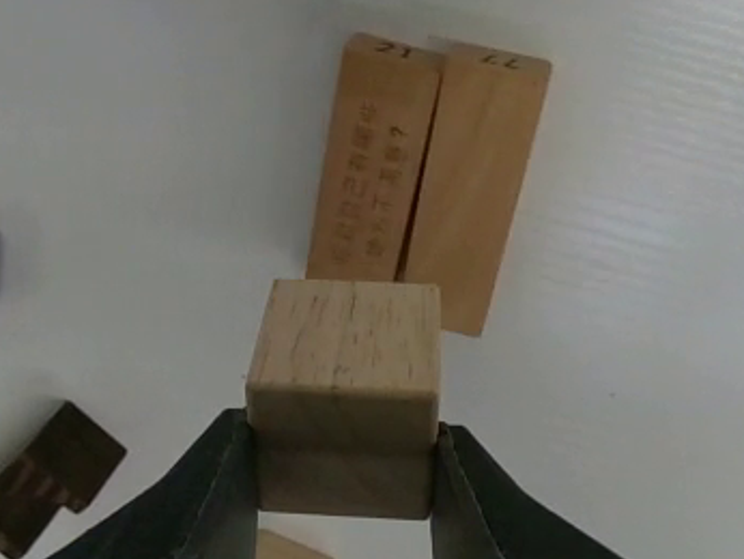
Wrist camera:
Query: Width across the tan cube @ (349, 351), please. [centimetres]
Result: 2.8
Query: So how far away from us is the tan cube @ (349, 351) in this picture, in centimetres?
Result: 13.2
